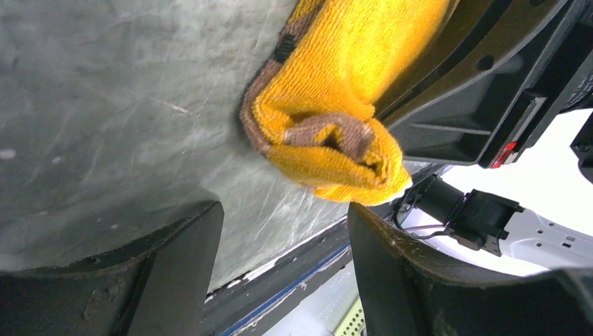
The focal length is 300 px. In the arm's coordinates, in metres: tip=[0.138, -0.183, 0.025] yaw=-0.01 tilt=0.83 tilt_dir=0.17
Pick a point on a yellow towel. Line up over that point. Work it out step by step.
Yellow towel: pixel (352, 43)
Where the gripper would land: (250, 180)
Error right in the image ≈ 0.045 m
Error up in the image ≈ 0.066 m
Image right, in the arm's axes = (cos(yaw), sin(yaw)) = (cos(-0.01), sin(-0.01)) = (1.000, -0.010)
Image up, in the arm's axes = (-sin(yaw), cos(yaw)) = (0.010, 1.000)
Move = error right * image right + error up * image up = 0.045 * (1.000, -0.010) + 0.066 * (0.010, 1.000) = (0.046, 0.066) m
New position = tip + move = (0.138, -0.183) + (0.046, 0.066) = (0.184, -0.117) m
Length of the move = sqrt(0.046^2 + 0.066^2) = 0.080 m
Lined up before moving (within 0.02 m)? 0.080 >= 0.02, so no
